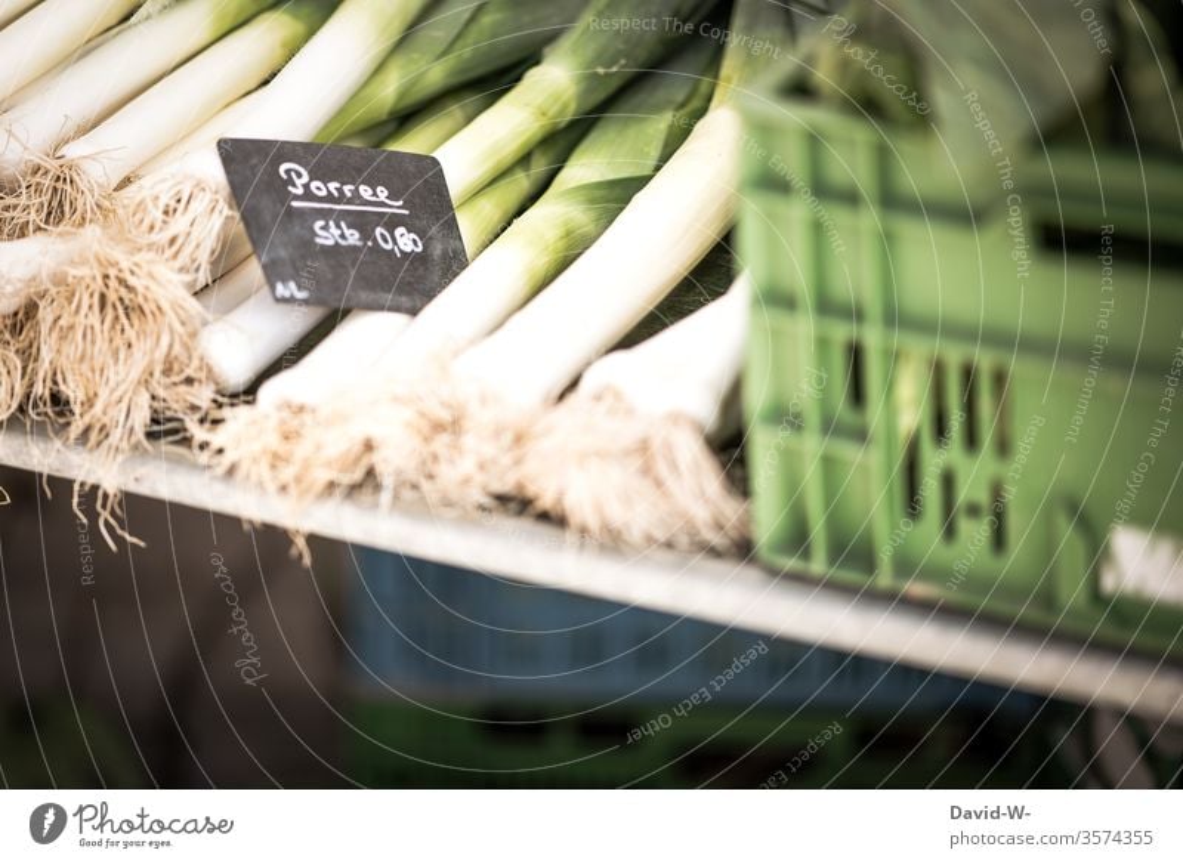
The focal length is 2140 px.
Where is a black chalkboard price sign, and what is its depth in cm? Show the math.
Location: (345, 224)
Edge pixels: (226, 176), (466, 265)
Span in pixels = √((466 - 226)² + (265 - 176)²) = 256 px
Actual span ≈ 10.8 cm
Depth = focal length · actual span / span in pixels = 2140 · 10.8 / 256 = 90.3 cm
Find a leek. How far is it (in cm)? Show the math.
Location: (448, 314)
Edge pixels: (262, 482), (710, 70)
Span in pixels = √((710 - 262)² + (482 - 70)²) = 609 px
Actual span ≈ 25.5 cm
Depth = focal length · actual span / span in pixels = 2140 · 25.5 / 609 = 89.6 cm
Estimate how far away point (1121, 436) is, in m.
0.904
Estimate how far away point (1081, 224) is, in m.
0.898
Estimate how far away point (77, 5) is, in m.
0.943
